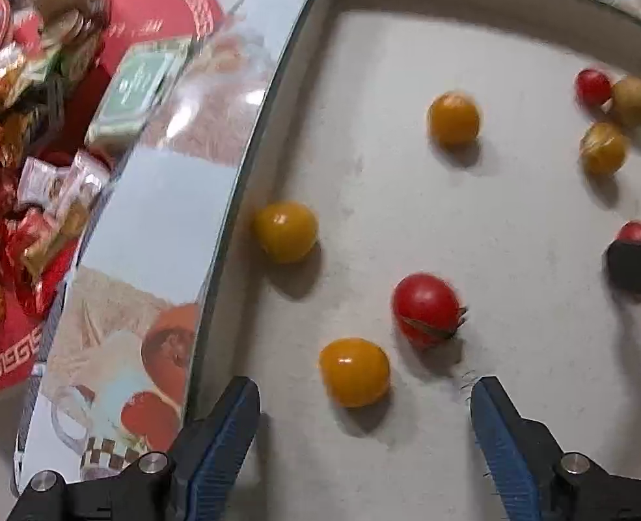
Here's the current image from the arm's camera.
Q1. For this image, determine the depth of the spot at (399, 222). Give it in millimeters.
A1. 148 mm

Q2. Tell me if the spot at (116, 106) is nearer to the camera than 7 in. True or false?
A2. False

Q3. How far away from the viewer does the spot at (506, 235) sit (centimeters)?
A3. 14.2 cm

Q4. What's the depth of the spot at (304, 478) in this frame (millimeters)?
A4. 123 mm

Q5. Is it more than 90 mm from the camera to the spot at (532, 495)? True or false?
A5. False

